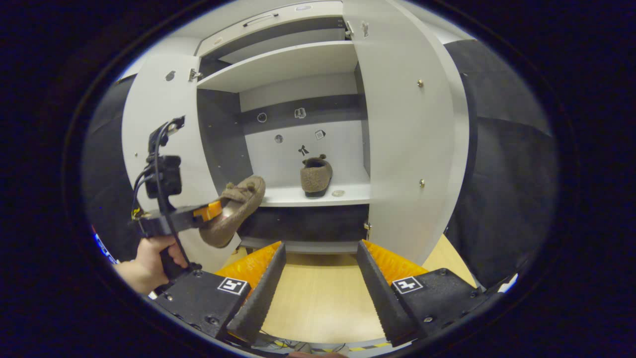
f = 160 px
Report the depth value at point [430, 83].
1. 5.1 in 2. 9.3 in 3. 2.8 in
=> 3. 2.8 in
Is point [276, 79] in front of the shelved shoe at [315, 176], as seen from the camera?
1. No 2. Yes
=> 1. No
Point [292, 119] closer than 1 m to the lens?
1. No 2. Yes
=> 2. Yes
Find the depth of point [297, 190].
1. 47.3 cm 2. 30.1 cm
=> 1. 47.3 cm
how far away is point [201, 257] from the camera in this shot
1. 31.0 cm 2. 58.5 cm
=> 1. 31.0 cm
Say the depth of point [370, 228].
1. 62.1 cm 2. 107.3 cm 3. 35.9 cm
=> 3. 35.9 cm
